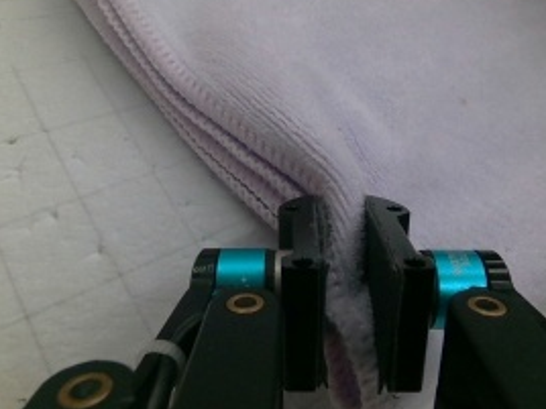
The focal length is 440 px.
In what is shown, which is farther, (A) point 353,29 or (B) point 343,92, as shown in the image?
(A) point 353,29

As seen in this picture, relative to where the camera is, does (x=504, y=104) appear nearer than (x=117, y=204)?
No

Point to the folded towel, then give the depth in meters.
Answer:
(477, 100), 0.173 meters

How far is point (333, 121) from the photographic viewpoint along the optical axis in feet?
0.432

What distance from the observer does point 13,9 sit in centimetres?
14.5

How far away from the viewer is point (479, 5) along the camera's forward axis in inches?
8.43

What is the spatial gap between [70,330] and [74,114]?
0.205 ft

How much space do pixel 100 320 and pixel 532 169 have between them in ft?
0.495

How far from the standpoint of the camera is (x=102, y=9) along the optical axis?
121 mm

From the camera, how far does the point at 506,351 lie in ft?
0.190

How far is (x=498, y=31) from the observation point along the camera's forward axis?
205 millimetres

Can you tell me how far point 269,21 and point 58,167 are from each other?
0.090m

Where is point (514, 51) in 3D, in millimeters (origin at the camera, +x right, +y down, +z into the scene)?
(112, -71, 199)

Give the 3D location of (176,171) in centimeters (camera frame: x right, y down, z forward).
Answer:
(-2.7, -0.9, 12.5)

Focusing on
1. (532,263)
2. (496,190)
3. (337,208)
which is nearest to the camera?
(337,208)

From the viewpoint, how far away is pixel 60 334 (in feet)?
0.310

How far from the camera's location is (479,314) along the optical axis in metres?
0.065

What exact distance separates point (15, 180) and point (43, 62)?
44mm
